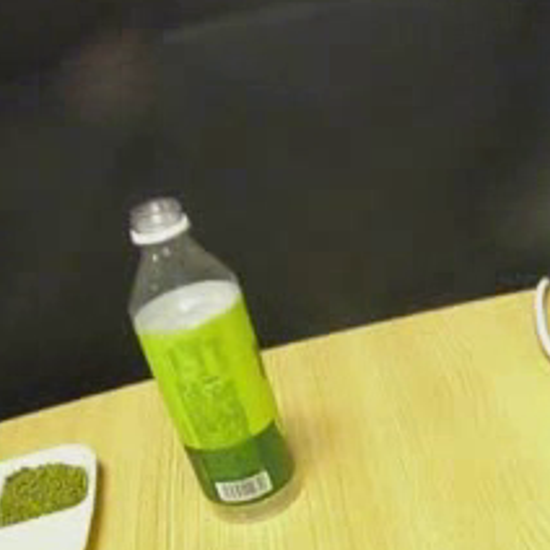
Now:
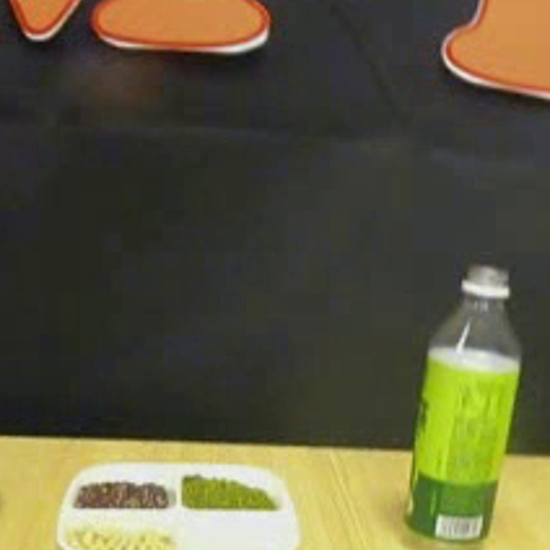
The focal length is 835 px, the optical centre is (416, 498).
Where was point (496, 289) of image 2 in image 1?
[171, 228]
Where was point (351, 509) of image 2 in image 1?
[167, 470]
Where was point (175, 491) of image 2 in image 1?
out of view
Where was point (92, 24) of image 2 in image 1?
out of view
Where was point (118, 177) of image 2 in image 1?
out of view
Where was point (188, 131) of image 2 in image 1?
out of view
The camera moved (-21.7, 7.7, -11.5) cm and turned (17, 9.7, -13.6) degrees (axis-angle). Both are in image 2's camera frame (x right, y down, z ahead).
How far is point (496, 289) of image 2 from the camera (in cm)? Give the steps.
Match in image 1: (171, 228)
Lens distortion: too large to triangulate
Depth ≈ 51.4 cm
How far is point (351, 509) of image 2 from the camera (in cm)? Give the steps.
Match in image 1: (167, 470)
Lens distortion: too large to triangulate
Depth ≈ 62.9 cm
